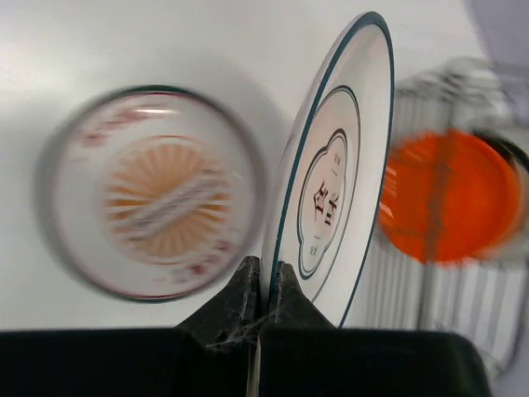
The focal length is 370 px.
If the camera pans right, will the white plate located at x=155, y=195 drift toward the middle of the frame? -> No
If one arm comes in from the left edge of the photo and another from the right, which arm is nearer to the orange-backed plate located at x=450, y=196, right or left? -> Right
